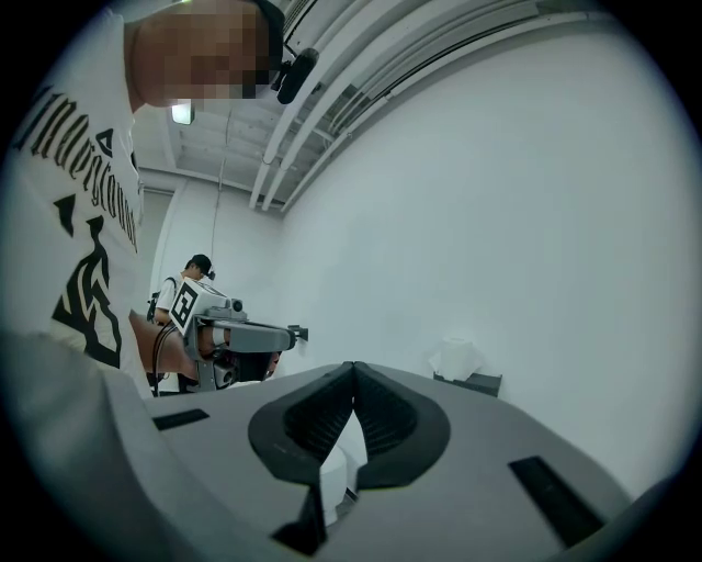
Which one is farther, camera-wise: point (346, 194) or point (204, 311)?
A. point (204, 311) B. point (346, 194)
B.
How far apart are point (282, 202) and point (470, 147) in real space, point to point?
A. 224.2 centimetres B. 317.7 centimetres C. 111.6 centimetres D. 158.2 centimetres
A.
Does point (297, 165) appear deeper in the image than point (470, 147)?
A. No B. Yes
B.
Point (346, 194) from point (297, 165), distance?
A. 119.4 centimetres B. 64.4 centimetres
A.
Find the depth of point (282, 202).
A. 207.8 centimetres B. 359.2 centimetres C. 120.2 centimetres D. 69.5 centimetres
A.
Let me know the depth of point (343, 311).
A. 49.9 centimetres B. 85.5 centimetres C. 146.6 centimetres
B.
